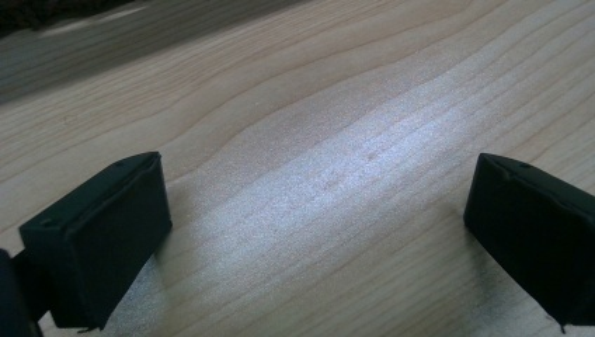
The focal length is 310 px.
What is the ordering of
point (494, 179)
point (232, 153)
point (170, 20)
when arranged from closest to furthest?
1. point (494, 179)
2. point (232, 153)
3. point (170, 20)

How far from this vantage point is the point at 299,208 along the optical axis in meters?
0.10

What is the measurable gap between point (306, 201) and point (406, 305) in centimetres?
4.3

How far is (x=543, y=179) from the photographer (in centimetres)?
6.9

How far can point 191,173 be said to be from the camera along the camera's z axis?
10.4cm

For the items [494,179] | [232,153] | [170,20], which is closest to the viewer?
[494,179]

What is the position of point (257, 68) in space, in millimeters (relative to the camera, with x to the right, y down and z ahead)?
(-16, -40, 121)

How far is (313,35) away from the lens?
0.13 m

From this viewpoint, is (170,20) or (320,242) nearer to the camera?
(320,242)

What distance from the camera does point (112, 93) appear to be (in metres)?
0.12

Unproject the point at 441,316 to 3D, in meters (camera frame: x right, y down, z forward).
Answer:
(0.043, 0.044, 0.090)

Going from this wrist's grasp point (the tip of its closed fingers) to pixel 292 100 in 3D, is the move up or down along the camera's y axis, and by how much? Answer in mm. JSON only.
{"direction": "up", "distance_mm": 28}

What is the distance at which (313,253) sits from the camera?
0.10 meters

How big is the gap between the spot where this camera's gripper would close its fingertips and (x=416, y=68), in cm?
5.8

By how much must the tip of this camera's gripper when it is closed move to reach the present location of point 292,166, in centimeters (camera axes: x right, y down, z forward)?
(-1.2, -0.3, -0.6)

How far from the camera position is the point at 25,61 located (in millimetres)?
119

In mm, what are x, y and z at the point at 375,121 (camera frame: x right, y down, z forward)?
(29, -18, 113)

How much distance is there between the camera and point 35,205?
0.10 m

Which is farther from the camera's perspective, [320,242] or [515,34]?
[515,34]

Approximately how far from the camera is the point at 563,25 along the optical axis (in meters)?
0.13

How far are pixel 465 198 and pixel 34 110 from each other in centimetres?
15.8

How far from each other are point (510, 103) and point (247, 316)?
0.12m

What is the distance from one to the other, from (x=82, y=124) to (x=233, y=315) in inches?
3.41

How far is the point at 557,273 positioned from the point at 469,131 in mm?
63

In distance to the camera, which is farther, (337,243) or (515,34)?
(515,34)

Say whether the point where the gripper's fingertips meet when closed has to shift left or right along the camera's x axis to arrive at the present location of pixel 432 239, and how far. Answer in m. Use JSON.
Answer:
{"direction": "right", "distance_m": 0.034}

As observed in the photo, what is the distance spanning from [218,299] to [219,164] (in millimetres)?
43
